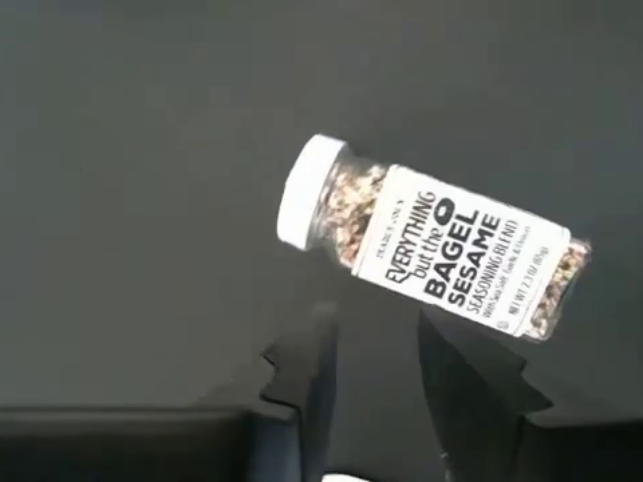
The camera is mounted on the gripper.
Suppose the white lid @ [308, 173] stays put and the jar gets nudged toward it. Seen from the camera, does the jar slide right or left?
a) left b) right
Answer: a
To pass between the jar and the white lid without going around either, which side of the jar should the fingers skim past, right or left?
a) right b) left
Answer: b
